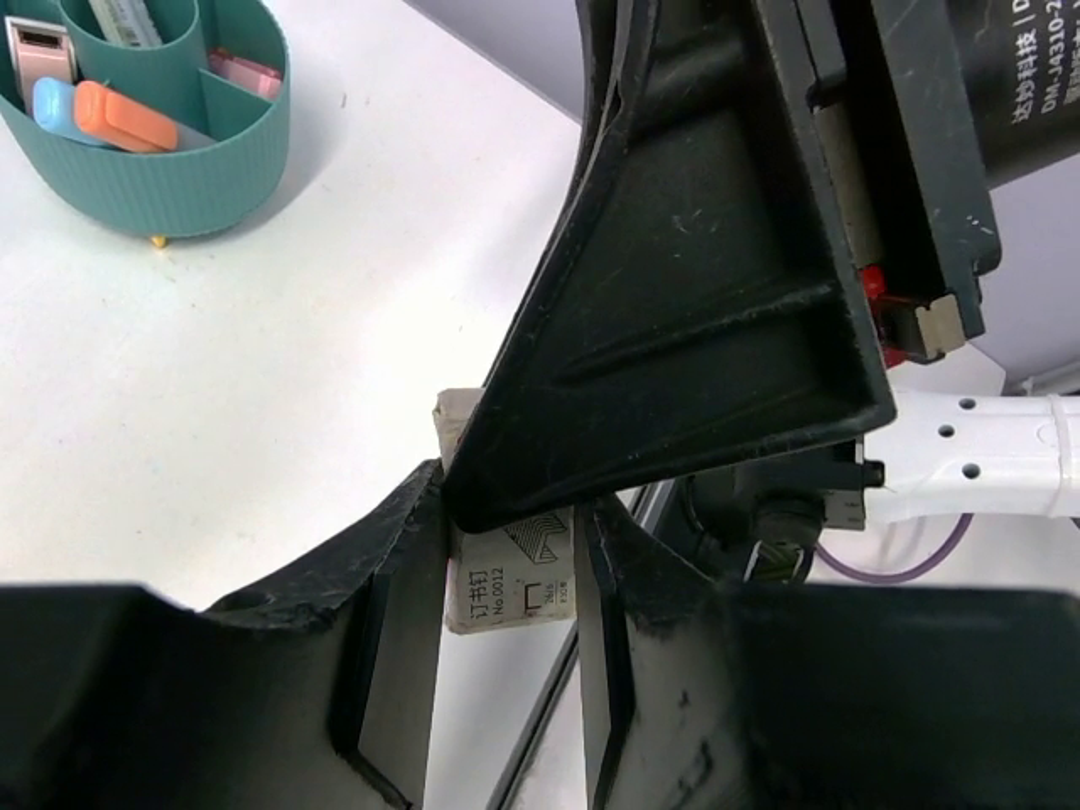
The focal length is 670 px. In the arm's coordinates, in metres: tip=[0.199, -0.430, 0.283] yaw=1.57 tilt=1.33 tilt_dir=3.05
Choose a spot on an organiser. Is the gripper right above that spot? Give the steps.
Organiser: at (174, 194)
Going straight down, the gripper lands at: (513, 485)
Offset right in the image ≈ -0.139 m
Offset up in the image ≈ 0.208 m
Image right, in the arm's axes = (cos(yaw), sin(yaw)) = (cos(1.57), sin(1.57)) = (0.001, 1.000)
Image up, in the arm's axes = (-sin(yaw), cos(yaw)) = (-1.000, 0.001)
Move = offset right × image right + offset up × image up = -0.139 × (0.001, 1.000) + 0.208 × (-1.000, 0.001) = (-0.208, -0.139) m
Goal = tip + move = (0.199, -0.430) + (-0.208, -0.139) = (-0.009, -0.569) m
Distance to move = √((-0.208)² + (-0.139)²) = 0.250 m
Lined up (within 0.02 m)? 0.250 ≥ 0.02, so no
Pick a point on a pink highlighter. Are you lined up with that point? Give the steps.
Pink highlighter: at (248, 75)
Going straight down, the gripper lands at: (513, 485)
Offset right in the image ≈ -0.112 m
Offset up in the image ≈ 0.277 m
Image right, in the arm's axes = (cos(yaw), sin(yaw)) = (cos(1.57), sin(1.57)) = (0.001, 1.000)
Image up, in the arm's axes = (-sin(yaw), cos(yaw)) = (-1.000, 0.001)
Move = offset right × image right + offset up × image up = -0.112 × (0.001, 1.000) + 0.277 × (-1.000, 0.001) = (-0.277, -0.112) m
Goal = tip + move = (0.199, -0.430) + (-0.277, -0.112) = (-0.078, -0.542) m
Distance to move = √((-0.277)² + (-0.112)²) = 0.299 m
Lined up (within 0.02 m)? 0.299 ≥ 0.02, so no
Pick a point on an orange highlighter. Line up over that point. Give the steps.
Orange highlighter: at (107, 113)
Going straight down, the gripper lands at: (513, 485)
Offset right in the image ≈ -0.158 m
Offset up in the image ≈ 0.201 m
Image right, in the arm's axes = (cos(yaw), sin(yaw)) = (cos(1.57), sin(1.57)) = (0.001, 1.000)
Image up, in the arm's axes = (-sin(yaw), cos(yaw)) = (-1.000, 0.001)
Move = offset right × image right + offset up × image up = -0.158 × (0.001, 1.000) + 0.201 × (-1.000, 0.001) = (-0.201, -0.158) m
Goal = tip + move = (0.199, -0.430) + (-0.201, -0.158) = (-0.002, -0.588) m
Distance to move = √((-0.201)² + (-0.158)²) = 0.256 m
Lined up already (within 0.02 m)? 0.256 ≥ 0.02, so no
